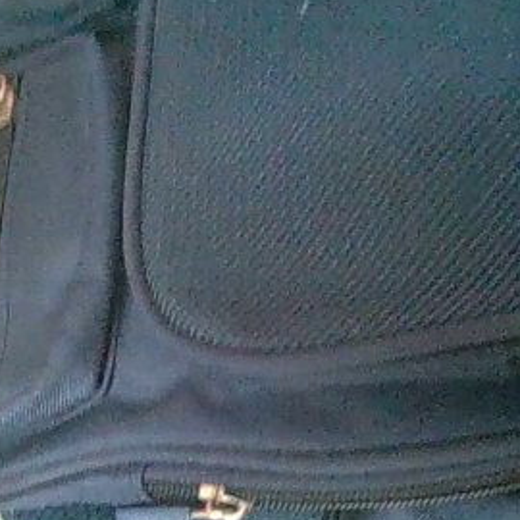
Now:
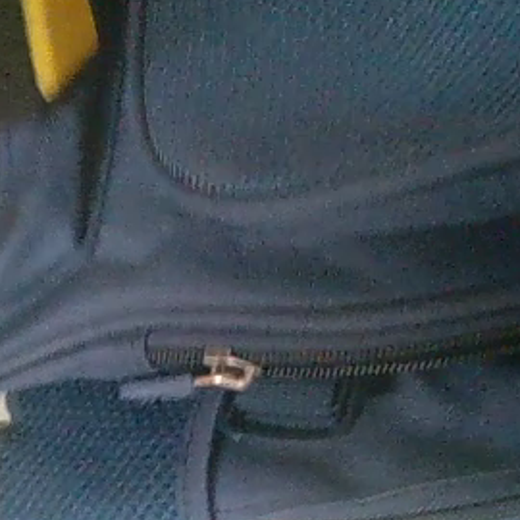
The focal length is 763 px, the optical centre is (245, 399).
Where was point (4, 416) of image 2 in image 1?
out of view
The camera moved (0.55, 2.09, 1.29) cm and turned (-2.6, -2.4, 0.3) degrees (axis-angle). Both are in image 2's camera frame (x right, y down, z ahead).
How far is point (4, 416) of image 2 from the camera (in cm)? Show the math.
Match in image 1: out of view, so can't triangulate
Depth by eye ≈ 21.1 cm
